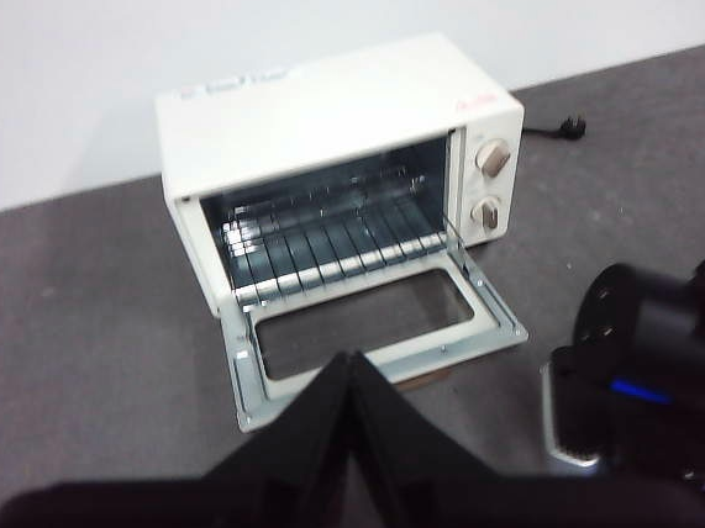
- Estimate the distance between the camera and the spot at pixel (41, 114).
- 31.0 in
- In this image, is the oven @ (341, 95) over 50 in away from the camera? Return a boolean.
- false
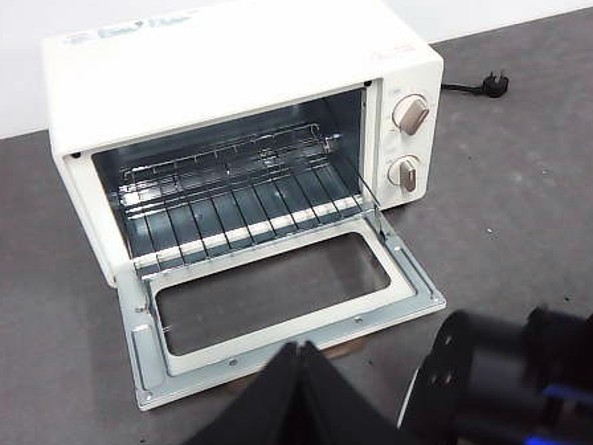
- Estimate the distance between the camera and the cream-white toaster oven @ (242, 69).
- 22.4 in
- In this image, is the spot at pixel (24, 145) over 20 in away from the camera? Return a boolean.
- true
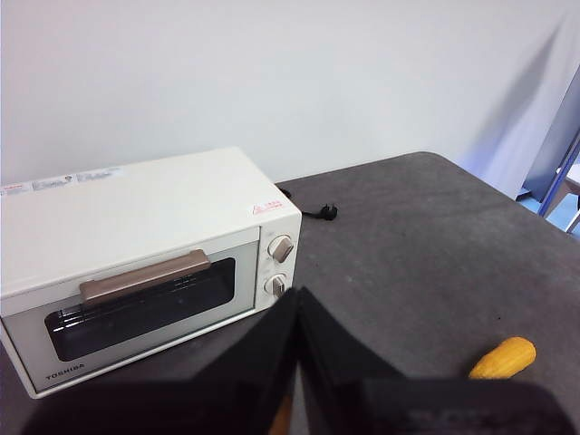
- Estimate the distance between the camera and the oven @ (137, 263).
- 17.9 in
- In this image, is the spot at pixel (127, 35) over 50 in away from the camera? Return a boolean.
- false
